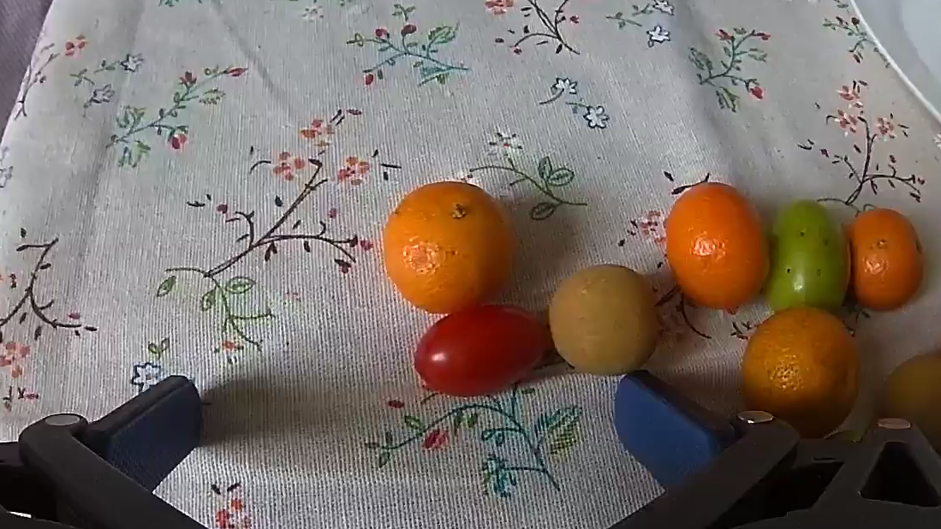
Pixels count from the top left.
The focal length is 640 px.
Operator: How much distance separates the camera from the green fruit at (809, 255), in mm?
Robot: About 144 millimeters.
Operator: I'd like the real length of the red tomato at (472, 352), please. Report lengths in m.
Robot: About 0.032 meters.
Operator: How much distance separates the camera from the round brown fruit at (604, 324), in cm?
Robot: About 13.9 centimeters.
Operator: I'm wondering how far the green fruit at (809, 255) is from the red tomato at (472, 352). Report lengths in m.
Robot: About 0.093 meters.
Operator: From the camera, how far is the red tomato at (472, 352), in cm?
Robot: About 14.2 centimeters.
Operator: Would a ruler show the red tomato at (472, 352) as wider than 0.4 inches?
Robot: Yes.
